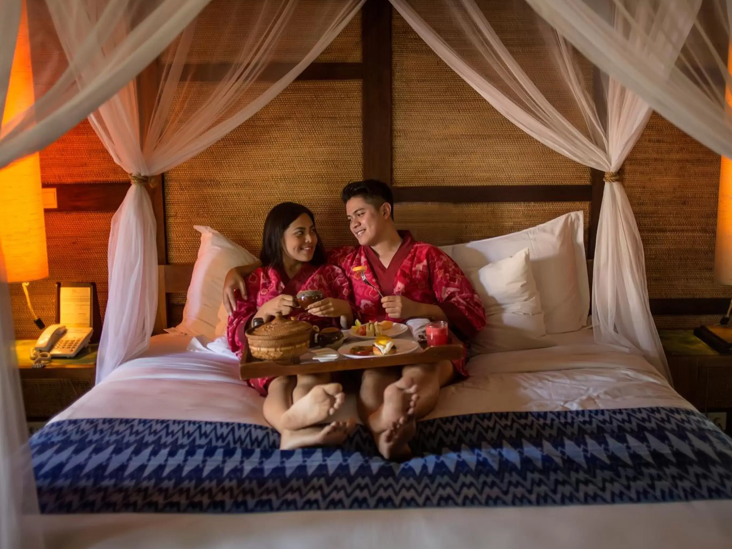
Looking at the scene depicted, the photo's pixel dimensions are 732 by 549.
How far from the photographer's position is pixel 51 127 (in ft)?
5.09

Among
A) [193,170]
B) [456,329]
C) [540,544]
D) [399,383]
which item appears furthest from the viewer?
[193,170]

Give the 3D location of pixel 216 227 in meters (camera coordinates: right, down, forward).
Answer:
(-0.75, -0.23, 3.06)

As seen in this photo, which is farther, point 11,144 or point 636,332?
point 636,332

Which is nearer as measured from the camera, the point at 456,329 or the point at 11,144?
the point at 11,144

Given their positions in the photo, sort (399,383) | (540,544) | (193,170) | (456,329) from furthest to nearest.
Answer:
1. (193,170)
2. (456,329)
3. (399,383)
4. (540,544)

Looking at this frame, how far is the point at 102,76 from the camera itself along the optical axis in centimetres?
162

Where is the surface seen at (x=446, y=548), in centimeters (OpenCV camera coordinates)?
(18, 61, 135)

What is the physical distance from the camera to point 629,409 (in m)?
2.02

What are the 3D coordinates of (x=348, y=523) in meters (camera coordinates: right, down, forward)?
(-0.04, 0.58, 1.42)

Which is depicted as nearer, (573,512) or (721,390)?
(573,512)

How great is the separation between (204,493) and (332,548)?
1.27 feet

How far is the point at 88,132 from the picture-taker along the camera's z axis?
9.80ft

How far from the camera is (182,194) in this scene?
3.04 metres

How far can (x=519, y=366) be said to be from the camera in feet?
7.97

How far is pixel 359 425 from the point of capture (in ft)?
6.25

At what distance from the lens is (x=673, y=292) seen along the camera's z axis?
3154 millimetres

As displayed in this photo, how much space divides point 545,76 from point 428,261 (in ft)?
3.13

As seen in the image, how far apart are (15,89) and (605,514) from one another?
1973mm

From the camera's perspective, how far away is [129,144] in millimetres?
2564

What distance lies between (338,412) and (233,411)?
1.17 feet

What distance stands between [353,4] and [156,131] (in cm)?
105

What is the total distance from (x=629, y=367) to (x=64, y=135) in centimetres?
278
